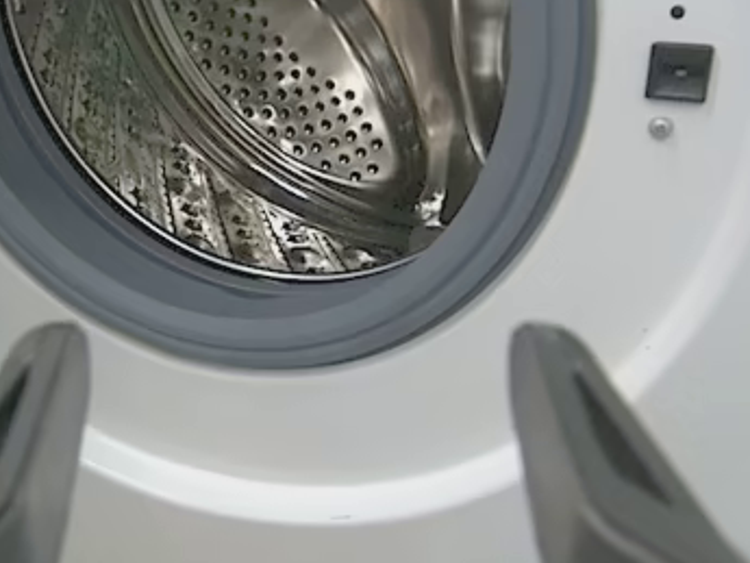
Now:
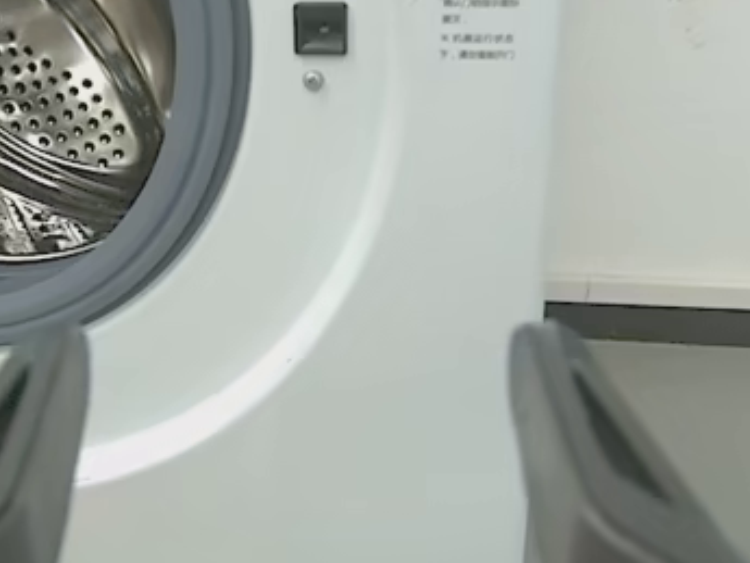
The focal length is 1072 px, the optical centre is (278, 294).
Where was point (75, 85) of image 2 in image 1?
[336, 96]
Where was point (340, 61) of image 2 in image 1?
[695, 109]
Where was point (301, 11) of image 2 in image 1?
[658, 51]
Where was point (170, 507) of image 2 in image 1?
[430, 560]
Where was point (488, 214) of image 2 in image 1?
out of view
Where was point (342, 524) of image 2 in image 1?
out of view
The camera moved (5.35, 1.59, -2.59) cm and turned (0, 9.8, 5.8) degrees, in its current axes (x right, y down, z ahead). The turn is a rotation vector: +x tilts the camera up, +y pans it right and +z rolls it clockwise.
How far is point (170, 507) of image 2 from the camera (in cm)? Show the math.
Match in image 1: (430, 560)
Lens distortion: small
Without the rotation = (430, 560) rotated by (0, -9.8, -5.8) degrees = (272, 550)
Disparity in x = 272 - 170 = 102 px
Pixels from centre = 272 - 278 = -6 px
Depth = (focal length * move right - pixels from centre * move ahead) / disparity = (1072 * 5.35 - (-6) * (-2.59)) / 102 = (5735.2 - 15.54) / 102 = 5719.66 / 102 = 56.1 cm
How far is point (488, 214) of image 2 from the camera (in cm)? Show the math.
Match in image 1: out of view, so can't triangulate
Estimated depth ≈ 44.8 cm
